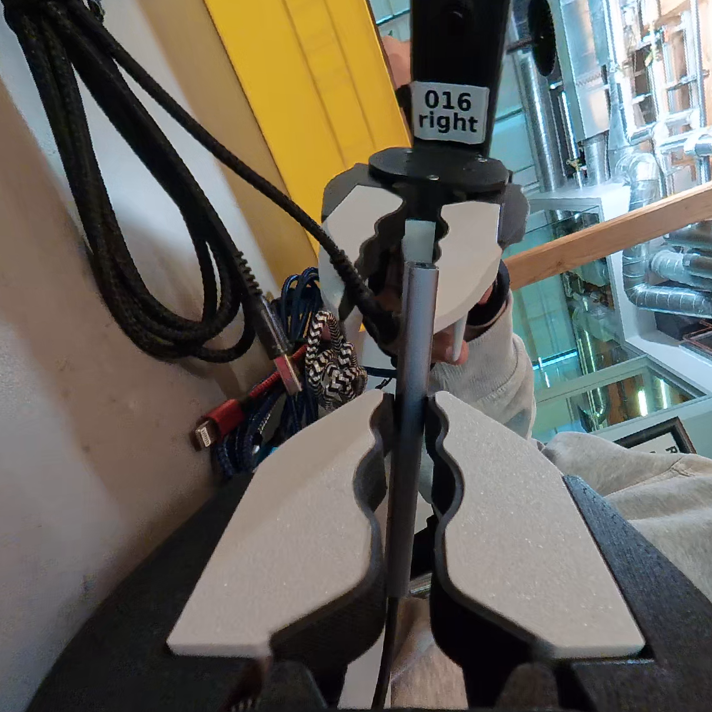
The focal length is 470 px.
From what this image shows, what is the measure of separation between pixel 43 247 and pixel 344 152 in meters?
0.299

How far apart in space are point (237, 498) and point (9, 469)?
1.63 inches

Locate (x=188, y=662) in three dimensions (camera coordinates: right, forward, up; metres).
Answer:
(-0.022, 0.060, -0.040)

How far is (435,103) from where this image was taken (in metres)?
0.261

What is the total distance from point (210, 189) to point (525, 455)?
0.211m

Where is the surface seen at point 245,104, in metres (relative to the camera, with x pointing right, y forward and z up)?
(-0.074, 0.379, 0.173)

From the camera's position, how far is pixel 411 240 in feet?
0.830

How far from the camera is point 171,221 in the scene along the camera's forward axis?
0.196 m

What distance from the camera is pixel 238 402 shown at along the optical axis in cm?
16.1

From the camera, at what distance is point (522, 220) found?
21.7cm

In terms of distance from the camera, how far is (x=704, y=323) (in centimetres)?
361.6

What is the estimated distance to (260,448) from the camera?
16.5 centimetres

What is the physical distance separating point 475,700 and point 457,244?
0.711 ft

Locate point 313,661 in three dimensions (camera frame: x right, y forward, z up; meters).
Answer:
(-0.006, 0.064, -0.044)

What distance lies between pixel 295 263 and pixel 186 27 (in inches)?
5.32

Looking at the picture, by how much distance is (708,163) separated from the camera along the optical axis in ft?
10.326

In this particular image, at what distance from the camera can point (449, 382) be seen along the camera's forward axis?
1.125 feet
